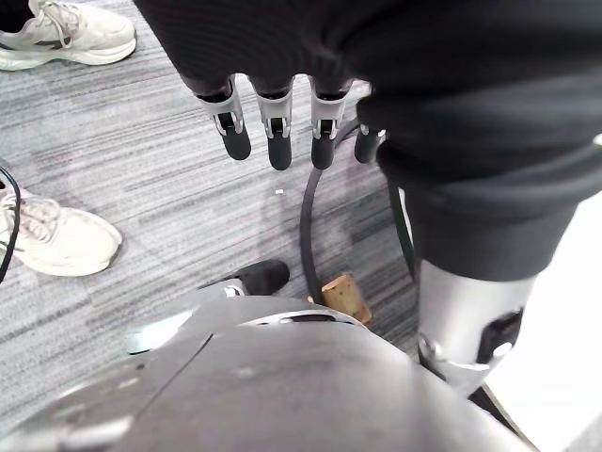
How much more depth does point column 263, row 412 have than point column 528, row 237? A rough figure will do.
29mm
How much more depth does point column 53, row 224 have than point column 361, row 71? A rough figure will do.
465mm
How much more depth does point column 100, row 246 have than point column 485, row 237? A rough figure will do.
486mm
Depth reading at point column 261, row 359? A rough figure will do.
123mm
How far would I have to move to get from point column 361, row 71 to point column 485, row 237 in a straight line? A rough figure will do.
46mm
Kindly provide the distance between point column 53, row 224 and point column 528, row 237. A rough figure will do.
702mm
